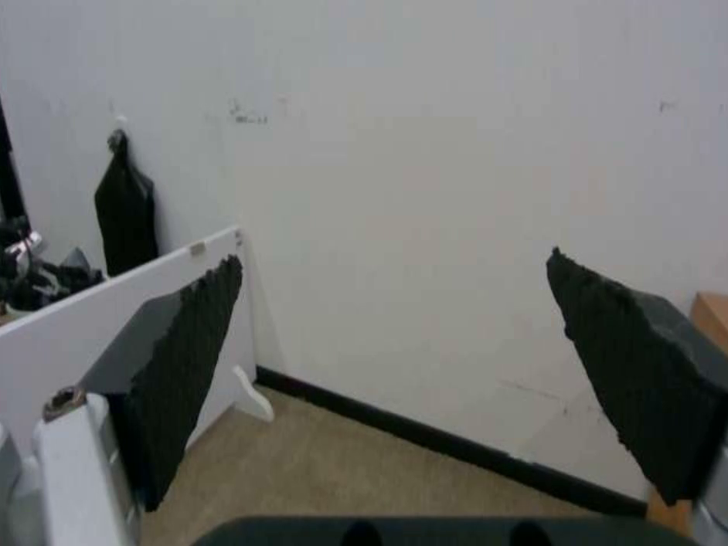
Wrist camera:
How far is the spot at column 228, row 232 from where the picture was taken? Answer: Around 110.8 cm.
depth of the spot at column 151, row 134 Answer: 125.6 cm, roughly.
which of the spot at column 659, row 222 and the spot at column 216, row 238 does the camera see from farther away Answer: The spot at column 216, row 238.
At what distance from the camera does the spot at column 491, row 469 appear? Answer: Approximately 98.7 cm.
What's the range from the camera to the spot at column 220, row 423? Answer: Around 112.2 cm.
does the camera sit more than 67 cm from the spot at column 305, row 59
Write 1 for yes and 0 for no. Answer: 1
